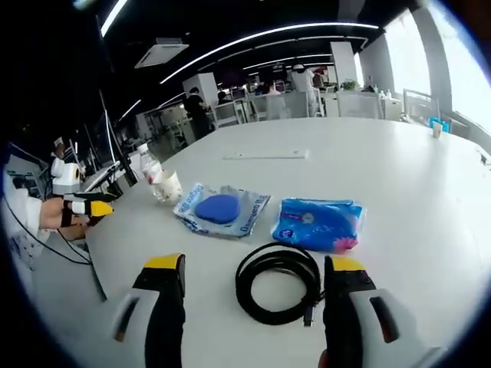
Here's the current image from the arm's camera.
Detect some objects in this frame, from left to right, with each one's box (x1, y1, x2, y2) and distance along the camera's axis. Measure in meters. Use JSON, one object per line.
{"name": "clear plastic bottle", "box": [137, 143, 163, 200], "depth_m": 0.372}
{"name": "paper cup", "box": [152, 170, 182, 205], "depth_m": 0.351}
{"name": "white blue plastic packet", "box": [173, 183, 271, 238], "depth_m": 0.310}
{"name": "blue oval object", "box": [194, 195, 240, 224], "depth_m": 0.325}
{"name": "white ruler", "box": [222, 149, 309, 160], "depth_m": 0.532}
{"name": "coiled black cable", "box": [236, 242, 325, 326], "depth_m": 0.191}
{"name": "blue tissue pack", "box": [272, 199, 364, 252], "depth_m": 0.231}

